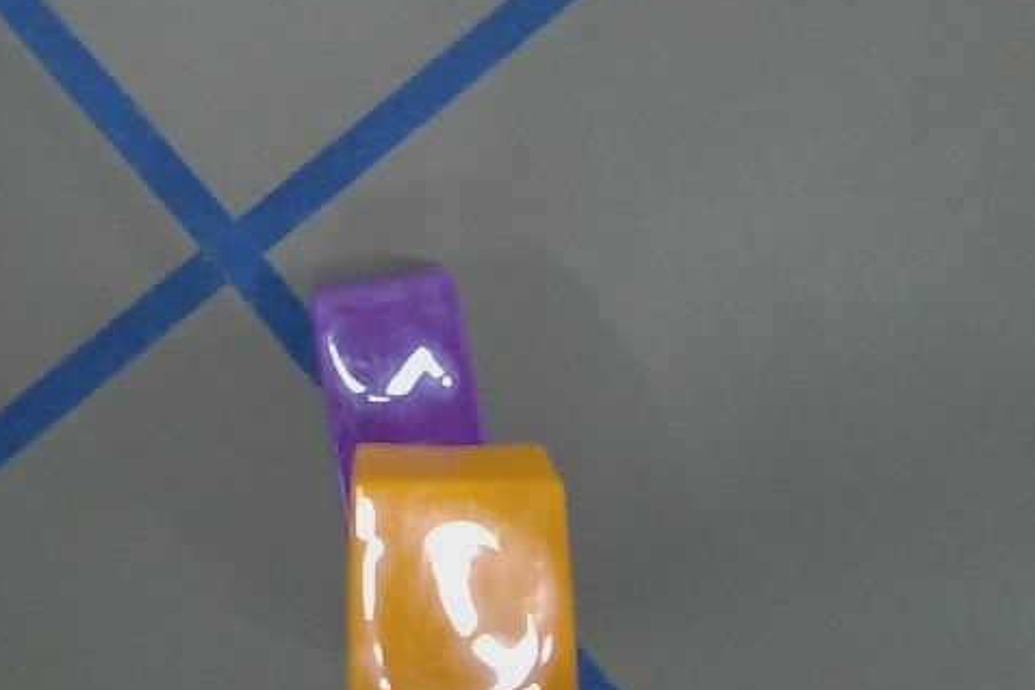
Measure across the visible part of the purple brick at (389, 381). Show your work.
Actual span ≈ 3.1 cm
Opposite edges: (323, 394), (470, 367)
Span in pixels = sqrt((470 - 323)^2 + (394 - 367)^2) = 149 px
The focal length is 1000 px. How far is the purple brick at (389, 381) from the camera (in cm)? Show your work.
Depth = focal length * actual span / span in pixels = 1000 * 3.1 / 149 = 20.8 cm
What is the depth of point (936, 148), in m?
0.232
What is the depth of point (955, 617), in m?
0.242
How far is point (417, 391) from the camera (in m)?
0.203
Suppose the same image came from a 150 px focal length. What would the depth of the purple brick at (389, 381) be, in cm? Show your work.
Depth = focal length * actual span / span in pixels = 150 * 3.1 / 149 = 3.1 cm
